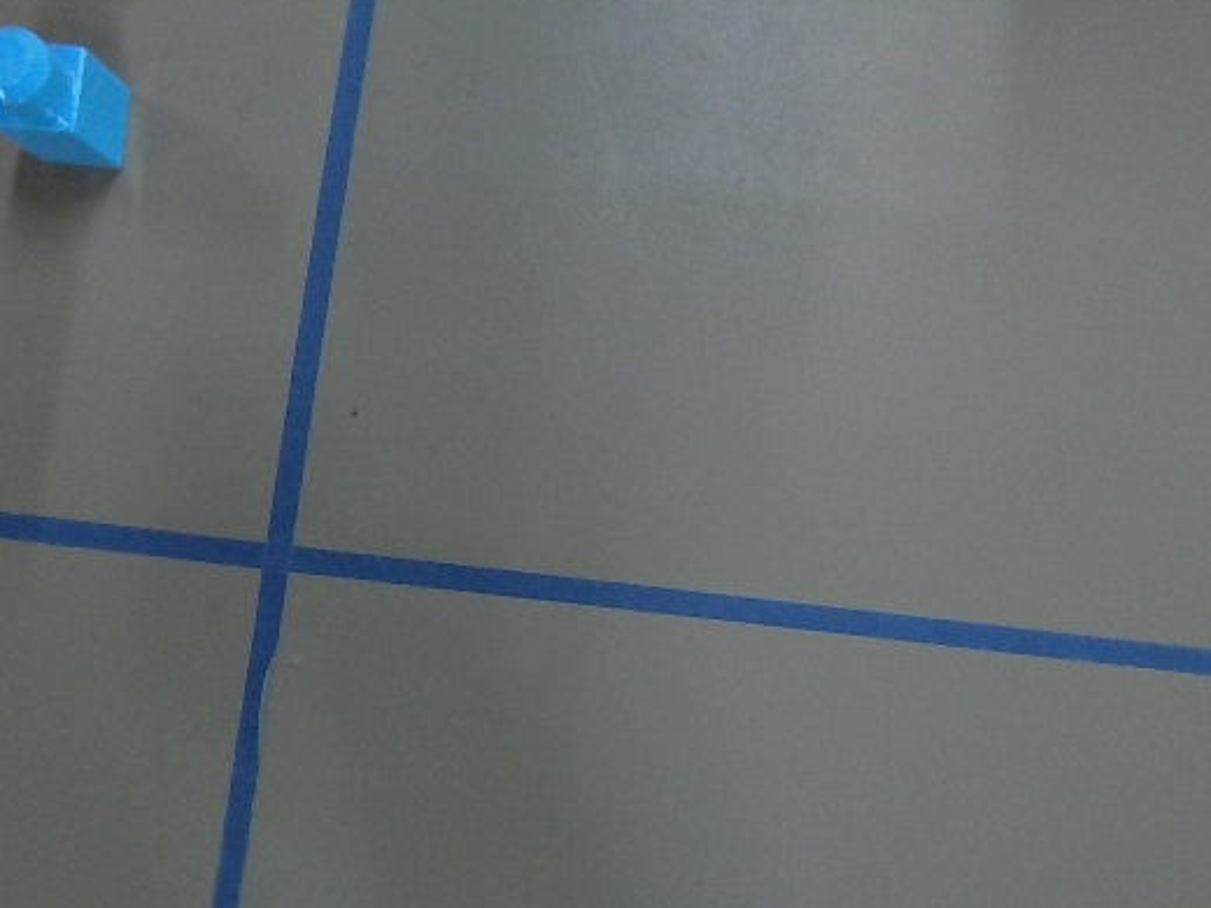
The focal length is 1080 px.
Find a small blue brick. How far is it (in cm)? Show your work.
Location: (59, 105)
Opposite edges: (33, 154), (68, 45)
Apparent span = √((68 − 33)² + (154 − 45)²) = 114 px
Real span ≈ 4.2 cm
Depth = focal length × real span / apparent span = 1080 × 4.2 / 114 = 39.8 cm
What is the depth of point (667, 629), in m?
0.407
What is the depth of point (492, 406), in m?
0.410
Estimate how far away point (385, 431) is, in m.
0.408
